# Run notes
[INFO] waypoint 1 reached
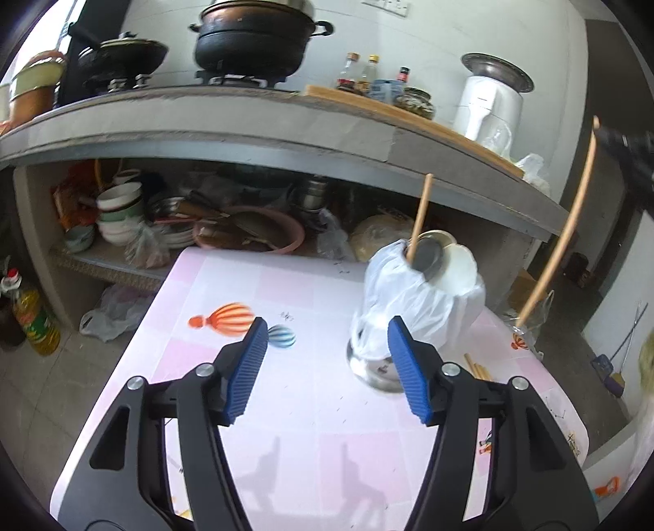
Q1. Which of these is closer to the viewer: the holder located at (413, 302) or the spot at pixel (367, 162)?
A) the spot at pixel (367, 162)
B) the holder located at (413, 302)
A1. B

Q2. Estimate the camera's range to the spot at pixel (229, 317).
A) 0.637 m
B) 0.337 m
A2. B

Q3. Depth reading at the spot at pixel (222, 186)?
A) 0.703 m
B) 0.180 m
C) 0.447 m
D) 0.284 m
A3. A

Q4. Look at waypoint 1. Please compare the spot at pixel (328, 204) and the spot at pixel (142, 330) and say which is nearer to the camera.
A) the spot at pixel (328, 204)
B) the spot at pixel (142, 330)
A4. B

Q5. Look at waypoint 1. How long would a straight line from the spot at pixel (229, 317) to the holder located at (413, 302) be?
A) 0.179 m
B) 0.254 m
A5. B

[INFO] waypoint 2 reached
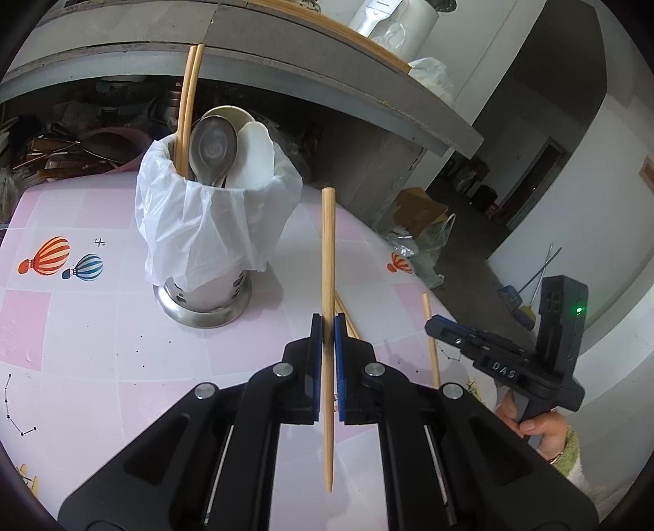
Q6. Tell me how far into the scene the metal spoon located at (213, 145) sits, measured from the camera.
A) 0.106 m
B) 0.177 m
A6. B

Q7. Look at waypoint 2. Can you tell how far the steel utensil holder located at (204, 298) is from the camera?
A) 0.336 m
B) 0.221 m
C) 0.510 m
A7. B

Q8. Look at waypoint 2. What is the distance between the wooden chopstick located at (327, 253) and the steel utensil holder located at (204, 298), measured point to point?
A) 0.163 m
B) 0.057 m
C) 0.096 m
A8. A

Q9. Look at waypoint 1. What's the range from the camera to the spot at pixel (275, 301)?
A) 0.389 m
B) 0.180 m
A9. A

